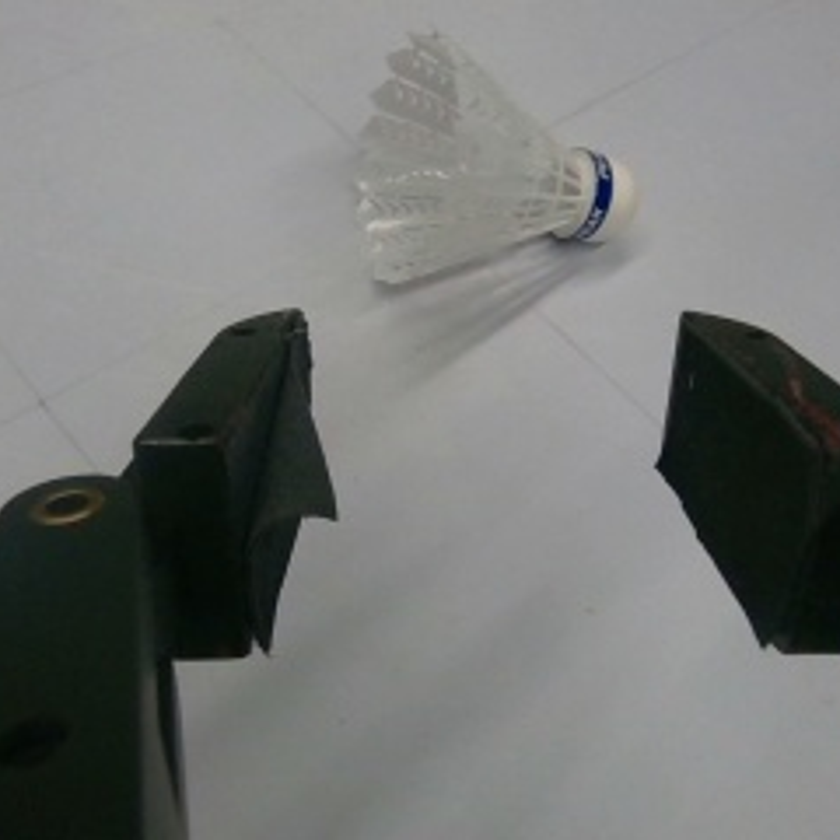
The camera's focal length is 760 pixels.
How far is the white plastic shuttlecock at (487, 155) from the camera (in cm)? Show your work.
Real size ~ 4.9 cm
Endpoints: (468, 57), (505, 242)
Apparent size = sqrt((505 - 468)**2 + (242 - 57)**2) = 189 px
Distance = focal length * real size / apparent size = 760 * 4.9 / 189 = 19.7 cm
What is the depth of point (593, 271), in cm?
23.3
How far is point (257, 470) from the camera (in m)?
0.087
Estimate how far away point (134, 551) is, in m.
0.069
